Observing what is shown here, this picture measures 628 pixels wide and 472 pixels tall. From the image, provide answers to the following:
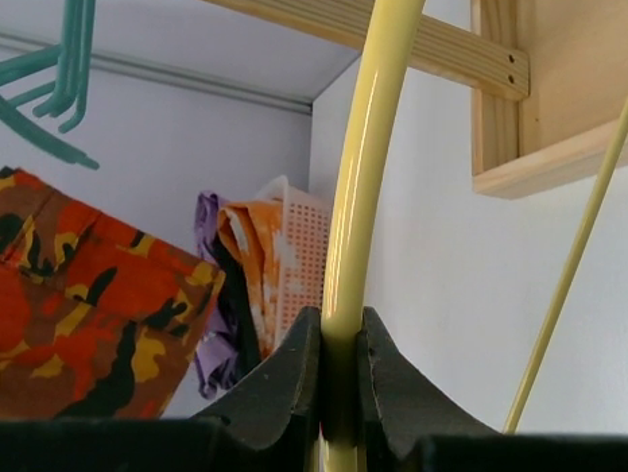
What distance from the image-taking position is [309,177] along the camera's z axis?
1.064 meters

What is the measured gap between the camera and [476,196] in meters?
0.560

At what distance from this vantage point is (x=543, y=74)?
1.582 feet

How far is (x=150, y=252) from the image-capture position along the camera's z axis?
65.1cm

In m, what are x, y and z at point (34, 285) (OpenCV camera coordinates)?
(-0.300, 0.053, 0.589)

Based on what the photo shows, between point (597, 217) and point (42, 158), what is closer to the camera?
point (597, 217)

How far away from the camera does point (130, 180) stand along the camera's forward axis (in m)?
1.024

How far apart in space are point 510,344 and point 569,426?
0.094 m

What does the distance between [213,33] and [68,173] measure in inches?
14.32

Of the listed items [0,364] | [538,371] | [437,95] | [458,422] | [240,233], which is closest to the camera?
[458,422]

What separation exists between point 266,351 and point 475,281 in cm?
38.4

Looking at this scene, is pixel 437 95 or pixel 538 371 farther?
pixel 437 95

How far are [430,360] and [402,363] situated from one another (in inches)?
20.74

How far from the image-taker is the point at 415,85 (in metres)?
0.713

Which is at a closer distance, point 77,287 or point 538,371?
point 538,371

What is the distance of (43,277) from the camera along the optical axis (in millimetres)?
595

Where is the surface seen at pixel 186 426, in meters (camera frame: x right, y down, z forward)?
(-0.009, 0.014, 0.040)

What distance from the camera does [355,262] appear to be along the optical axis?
0.375 ft

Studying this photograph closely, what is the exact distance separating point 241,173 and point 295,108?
0.623ft

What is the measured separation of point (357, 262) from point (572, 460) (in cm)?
8.4

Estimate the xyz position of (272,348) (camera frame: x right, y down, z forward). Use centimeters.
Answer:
(-6.2, 17.2, 81.5)

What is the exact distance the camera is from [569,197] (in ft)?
1.444

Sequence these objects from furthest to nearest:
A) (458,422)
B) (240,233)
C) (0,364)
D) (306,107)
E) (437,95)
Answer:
1. (306,107)
2. (240,233)
3. (437,95)
4. (0,364)
5. (458,422)
